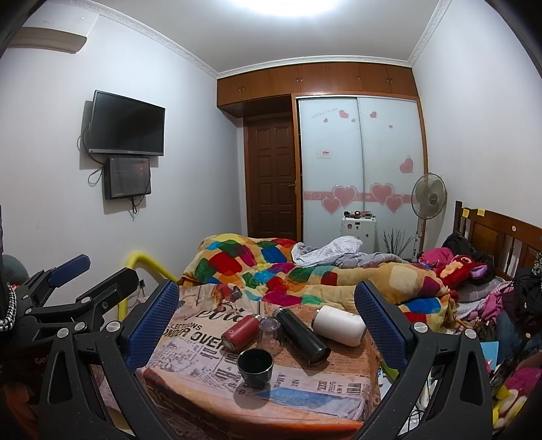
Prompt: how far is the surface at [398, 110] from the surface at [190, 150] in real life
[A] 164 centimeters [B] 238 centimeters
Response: B

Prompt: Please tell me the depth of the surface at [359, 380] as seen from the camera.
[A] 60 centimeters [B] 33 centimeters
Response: B

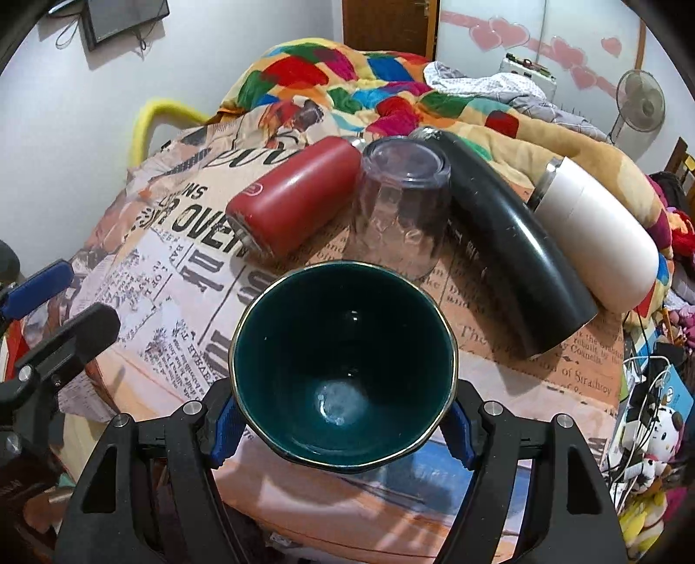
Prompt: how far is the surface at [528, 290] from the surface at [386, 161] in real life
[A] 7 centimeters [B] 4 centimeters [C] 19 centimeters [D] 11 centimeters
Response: D

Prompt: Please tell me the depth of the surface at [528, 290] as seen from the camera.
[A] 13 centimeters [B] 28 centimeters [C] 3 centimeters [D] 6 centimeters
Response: A

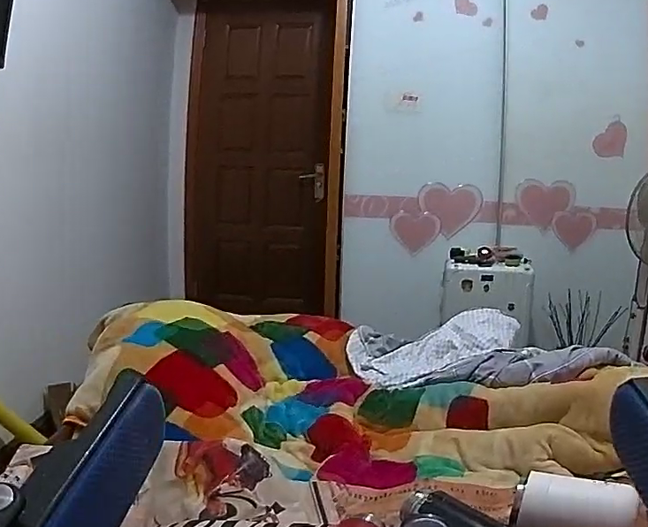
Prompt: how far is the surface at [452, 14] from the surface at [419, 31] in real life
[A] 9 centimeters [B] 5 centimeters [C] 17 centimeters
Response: C

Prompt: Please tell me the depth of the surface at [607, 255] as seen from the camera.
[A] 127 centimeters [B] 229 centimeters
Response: B

